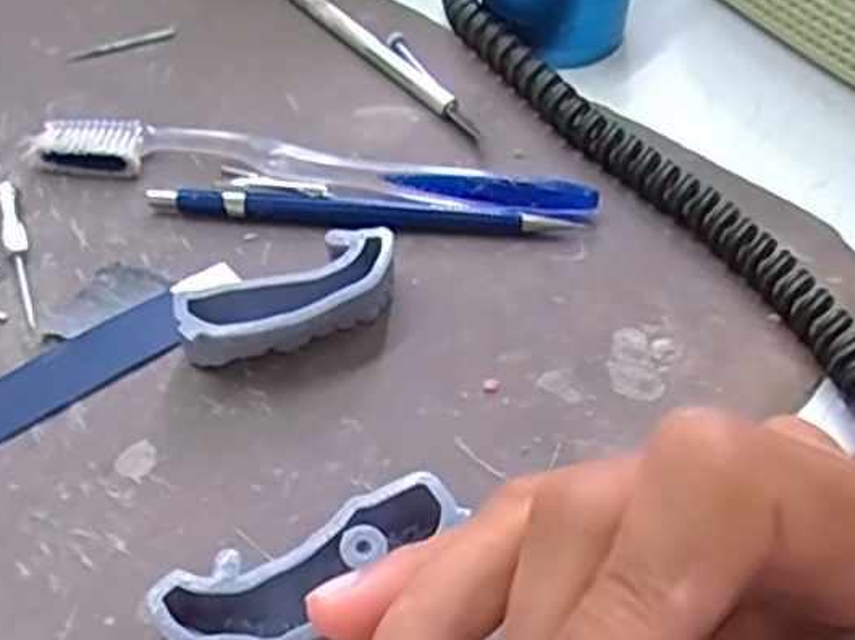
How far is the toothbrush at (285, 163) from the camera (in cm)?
30.4
